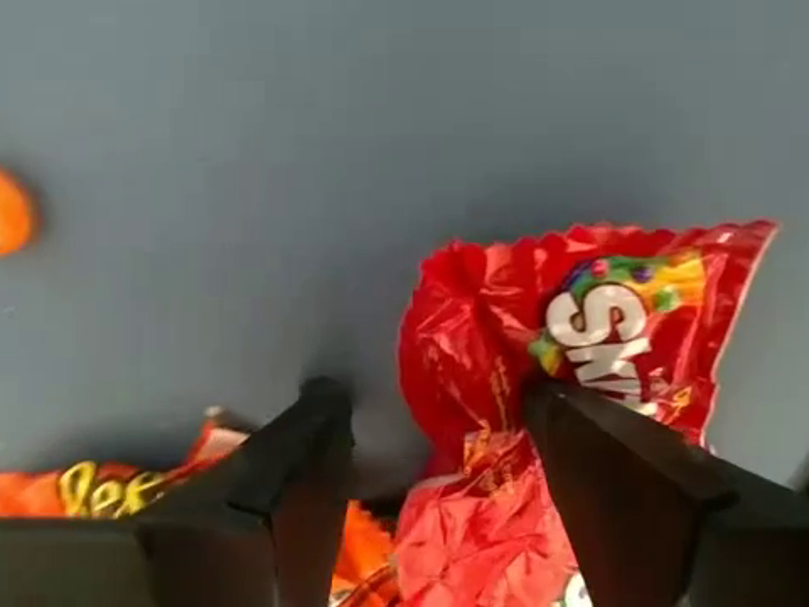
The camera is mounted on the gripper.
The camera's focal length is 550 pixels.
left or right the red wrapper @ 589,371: Right
